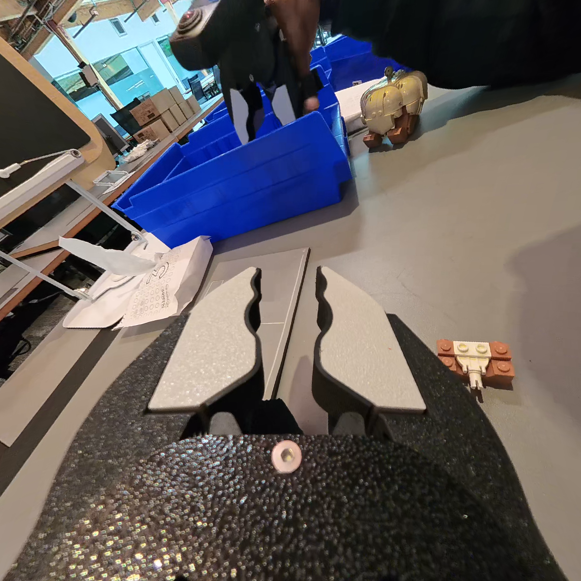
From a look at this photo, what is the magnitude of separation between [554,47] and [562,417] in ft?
1.207

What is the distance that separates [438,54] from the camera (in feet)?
0.931

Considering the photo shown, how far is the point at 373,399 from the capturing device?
0.208 ft

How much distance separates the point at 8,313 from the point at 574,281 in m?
1.695

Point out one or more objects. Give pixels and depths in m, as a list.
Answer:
- grey table (440,235): 0.206 m
- flat grey sheet (267,260): 0.278 m
- blue bin (251,182): 0.279 m

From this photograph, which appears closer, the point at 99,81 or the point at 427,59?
the point at 427,59

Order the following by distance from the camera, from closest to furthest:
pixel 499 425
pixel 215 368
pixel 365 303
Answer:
pixel 215 368
pixel 365 303
pixel 499 425

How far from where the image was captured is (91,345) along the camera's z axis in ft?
1.052

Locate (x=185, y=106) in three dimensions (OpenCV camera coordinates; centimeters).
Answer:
(-101.6, -177.6, 235.5)

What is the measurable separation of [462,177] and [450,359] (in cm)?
19.9

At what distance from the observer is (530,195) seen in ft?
0.639

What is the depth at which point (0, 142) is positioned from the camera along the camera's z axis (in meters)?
0.325

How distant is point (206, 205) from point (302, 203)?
122 mm

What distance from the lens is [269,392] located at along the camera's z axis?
173 mm

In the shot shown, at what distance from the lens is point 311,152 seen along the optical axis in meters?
0.247

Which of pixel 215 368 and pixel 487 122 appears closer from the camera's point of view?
pixel 215 368

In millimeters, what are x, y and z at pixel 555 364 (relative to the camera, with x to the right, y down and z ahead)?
(136, 38, 125)

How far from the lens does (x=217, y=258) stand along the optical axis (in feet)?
1.089
